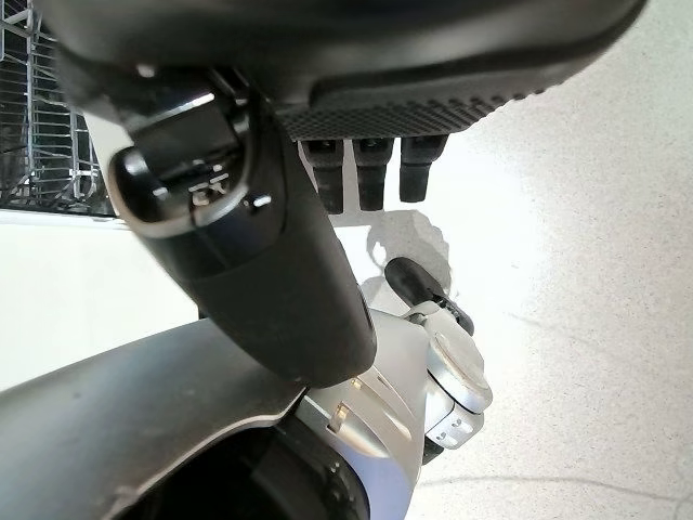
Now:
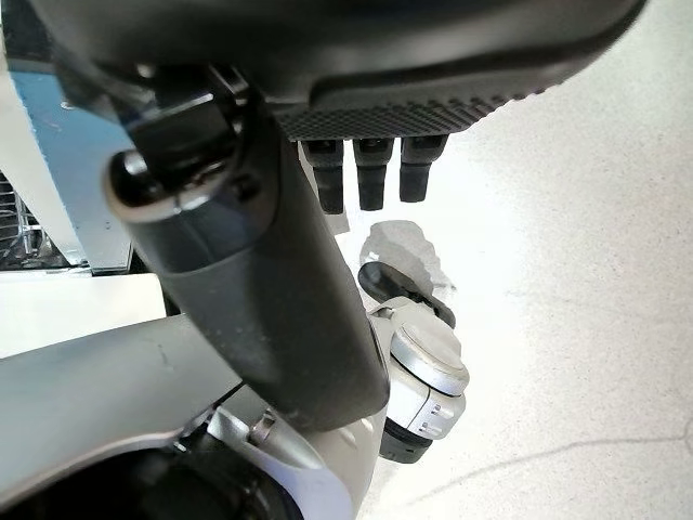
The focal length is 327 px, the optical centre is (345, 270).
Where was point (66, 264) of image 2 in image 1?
[111, 213]
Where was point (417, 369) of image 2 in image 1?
[446, 383]
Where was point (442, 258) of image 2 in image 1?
[473, 266]
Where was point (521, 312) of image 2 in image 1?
[543, 333]
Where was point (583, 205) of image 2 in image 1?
[630, 237]
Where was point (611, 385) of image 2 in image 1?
[618, 419]
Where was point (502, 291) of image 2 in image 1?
[529, 310]
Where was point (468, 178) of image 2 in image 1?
[516, 189]
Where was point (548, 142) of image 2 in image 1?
[607, 166]
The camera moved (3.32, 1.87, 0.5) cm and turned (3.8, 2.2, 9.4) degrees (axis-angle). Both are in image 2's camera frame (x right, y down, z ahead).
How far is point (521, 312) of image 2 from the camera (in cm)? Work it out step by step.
In image 1: (543, 333)
Lens distortion: small
Corrected for the turn = (543, 333) rotated by (-3.8, -2.2, -9.4) degrees = (538, 322)
Disparity in x = 538 - 521 = 17 px
Pixels from centre = 538 - 345 = 193 px
Depth = (focal length × move right - pixels from centre × move ahead) / disparity = (327 × 3.32 - 193 × 0.5) / 17 = (1085.64 - 96.5) / 17 = 989.14 / 17 = 58.2 cm
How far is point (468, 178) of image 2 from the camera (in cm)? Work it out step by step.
In image 1: (516, 189)
Lens distortion: small
Corrected for the turn = (516, 189) rotated by (-3.8, -2.2, -9.4) degrees = (485, 188)
Disparity in x = 485 - 468 = 17 px
Pixels from centre = 485 - 345 = 140 px
Depth = (focal length × move right - pixels from centre × move ahead) / disparity = (327 × 3.32 - 140 × 0.5) / 17 = (1085.64 - 70) / 17 = 1015.64 / 17 = 59.7 cm
